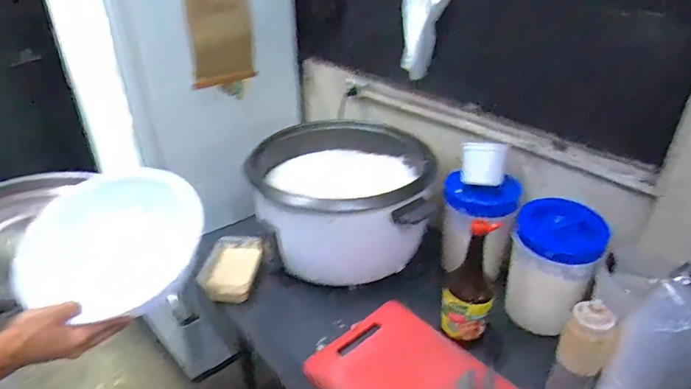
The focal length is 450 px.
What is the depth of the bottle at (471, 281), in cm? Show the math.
Edge pixels: (481, 219), (460, 341)
Actual size ≈ 24.0 cm
Size in the image = √((481 - 460)² + (341 - 219)²) = 124 px
Distance from the camera = focal length · actual size / size in the image = 450 · 24.0 / 124 = 87.1 cm
